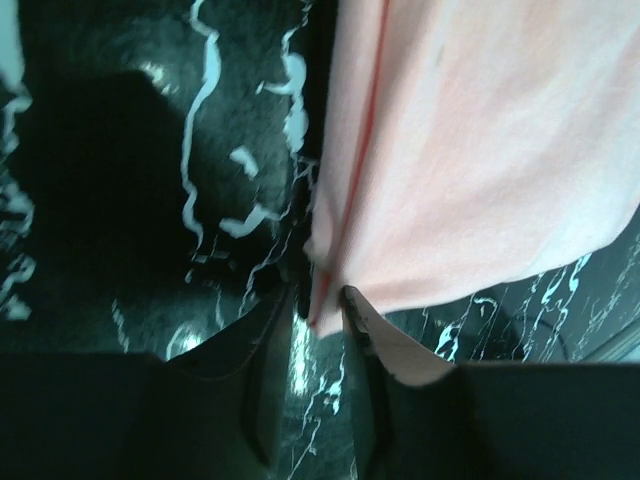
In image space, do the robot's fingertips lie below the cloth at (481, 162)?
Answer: yes
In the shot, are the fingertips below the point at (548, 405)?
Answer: no
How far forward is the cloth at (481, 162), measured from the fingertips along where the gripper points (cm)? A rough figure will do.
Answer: roughly 5 cm
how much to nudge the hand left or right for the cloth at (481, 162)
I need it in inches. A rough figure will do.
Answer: right: 3 in
